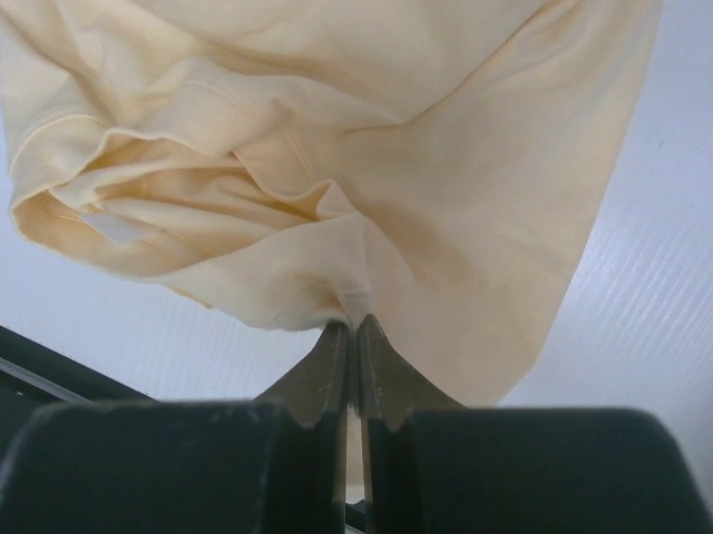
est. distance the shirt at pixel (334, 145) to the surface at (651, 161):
5.5 in.
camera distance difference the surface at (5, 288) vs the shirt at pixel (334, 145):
2.3 in.
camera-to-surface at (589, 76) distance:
6.9 in.
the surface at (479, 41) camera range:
6.8 in.
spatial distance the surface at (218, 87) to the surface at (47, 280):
6.4 in.
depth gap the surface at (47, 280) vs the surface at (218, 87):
2.7 in.
